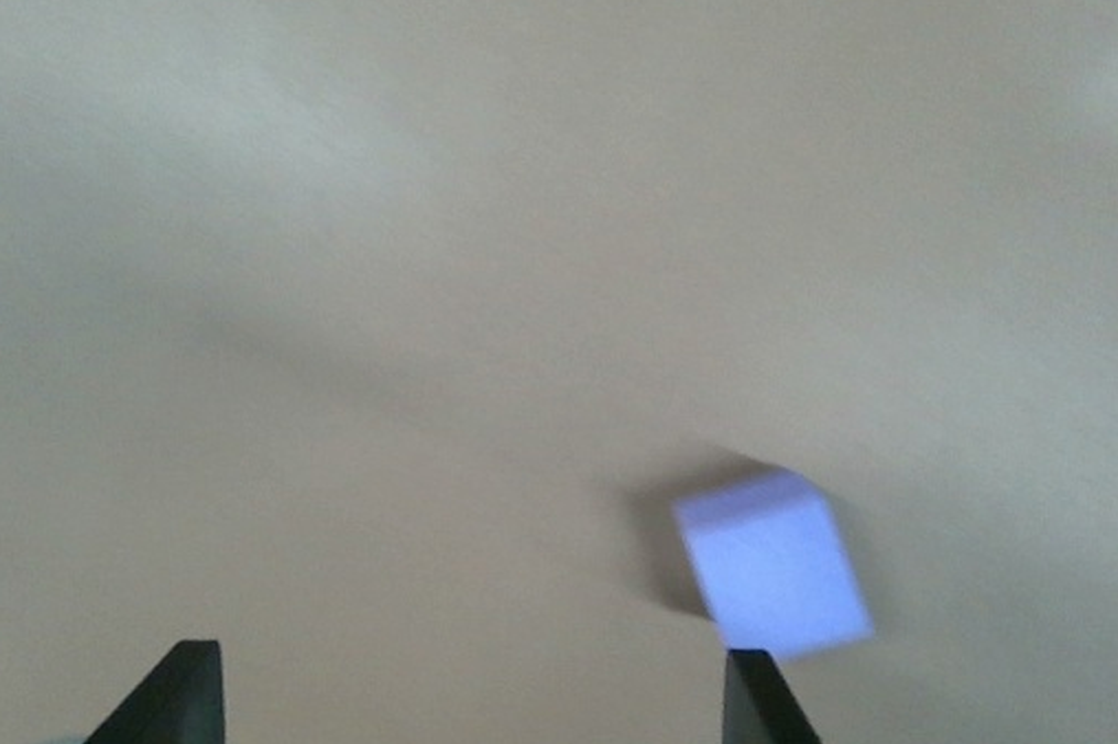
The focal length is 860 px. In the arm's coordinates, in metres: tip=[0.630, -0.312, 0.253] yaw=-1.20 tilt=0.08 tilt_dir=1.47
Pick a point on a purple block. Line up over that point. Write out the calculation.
Purple block: pixel (769, 558)
Going straight down, the gripper lands at: (545, 467)
Error right in the image ≈ 0.096 m
Error up in the image ≈ -0.029 m
Image right, in the arm's axes = (cos(yaw), sin(yaw)) = (cos(-1.20), sin(-1.20)) = (0.362, -0.932)
Image up, in the arm's axes = (-sin(yaw), cos(yaw)) = (0.932, 0.362)
Move = error right × image right + error up × image up = 0.096 × (0.362, -0.932) + (-0.029) × (0.932, 0.362) = (0.008, -0.100) m
New position = tip + move = (0.630, -0.312) + (0.008, -0.100) = (0.638, -0.412) m
Length of the move = √(0.008² + (-0.100)²) = 0.100 m
Already lined up (within 0.02 m)? 0.100 ≥ 0.02, so no
